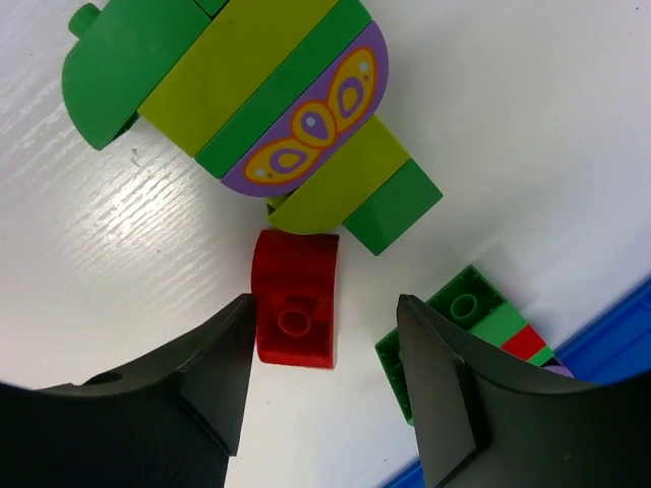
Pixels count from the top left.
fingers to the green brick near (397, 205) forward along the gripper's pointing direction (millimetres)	18
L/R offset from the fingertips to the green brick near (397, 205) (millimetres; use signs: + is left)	-25
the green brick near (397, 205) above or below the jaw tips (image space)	above
